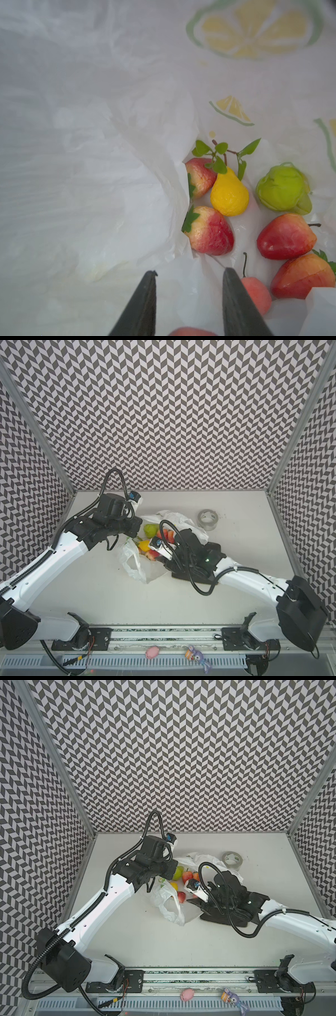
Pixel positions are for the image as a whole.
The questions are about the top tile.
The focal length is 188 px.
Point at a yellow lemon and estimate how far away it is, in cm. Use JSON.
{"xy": [229, 194], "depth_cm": 25.6}
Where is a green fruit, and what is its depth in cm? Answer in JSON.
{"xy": [279, 189], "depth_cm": 25.8}
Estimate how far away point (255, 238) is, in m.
0.269
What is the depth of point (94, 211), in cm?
26.7
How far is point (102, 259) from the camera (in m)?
0.240
